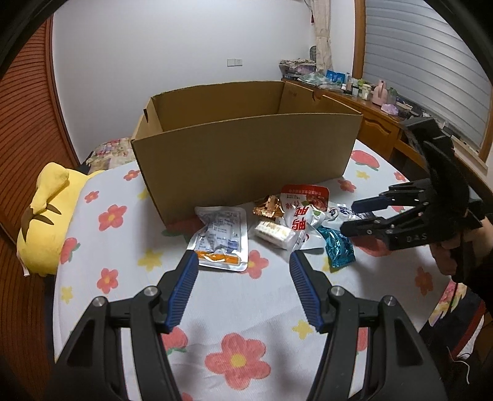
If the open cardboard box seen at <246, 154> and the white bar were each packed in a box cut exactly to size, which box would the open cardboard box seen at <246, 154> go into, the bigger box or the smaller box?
the bigger box

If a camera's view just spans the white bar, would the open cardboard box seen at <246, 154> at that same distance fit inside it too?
no

